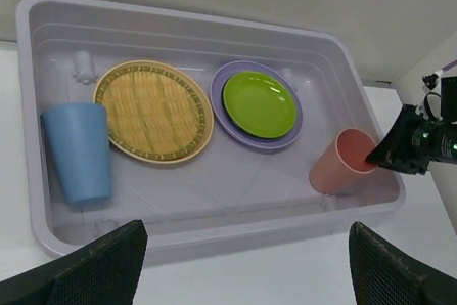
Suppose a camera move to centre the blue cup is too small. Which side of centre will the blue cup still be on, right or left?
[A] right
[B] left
[B] left
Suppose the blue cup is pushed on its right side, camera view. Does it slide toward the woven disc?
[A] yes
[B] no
[B] no
